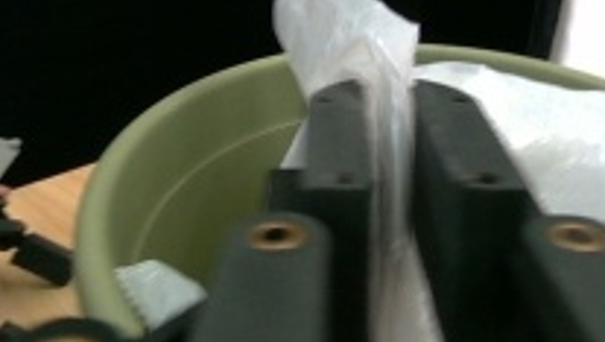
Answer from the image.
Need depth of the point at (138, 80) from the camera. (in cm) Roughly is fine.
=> About 135 cm.
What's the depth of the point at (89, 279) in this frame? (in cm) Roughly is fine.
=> About 16 cm.
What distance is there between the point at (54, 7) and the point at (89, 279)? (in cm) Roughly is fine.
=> About 114 cm.
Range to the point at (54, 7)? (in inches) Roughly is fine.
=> About 46 in.
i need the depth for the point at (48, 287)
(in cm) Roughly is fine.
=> About 44 cm.
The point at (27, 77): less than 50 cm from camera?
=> Nope.
